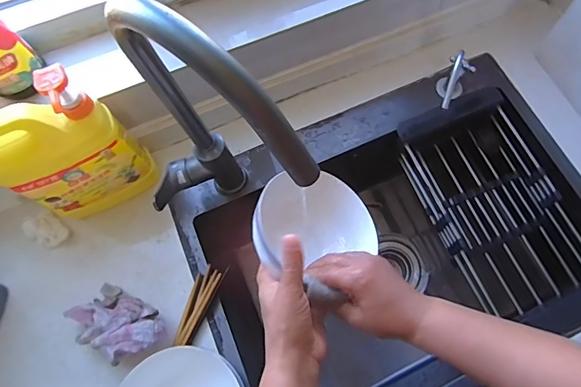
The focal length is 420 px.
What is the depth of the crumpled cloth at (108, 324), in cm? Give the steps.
Endpoints: (78, 343), (141, 299)
True size ≈ 9.7 cm
Apparent size = √((141 − 78)² + (343 − 299)²) = 77 px
Depth = focal length × true size / apparent size = 420 × 9.7 / 77 = 52.9 cm
